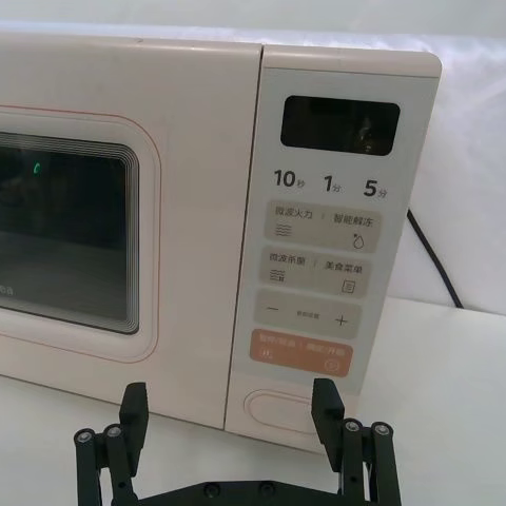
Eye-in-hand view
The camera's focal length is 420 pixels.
By my estimate, the orange key is 9 in from the camera.
The physical length of the orange key comes to roughly 2 in.
From the lens, the button is about 10 in away.
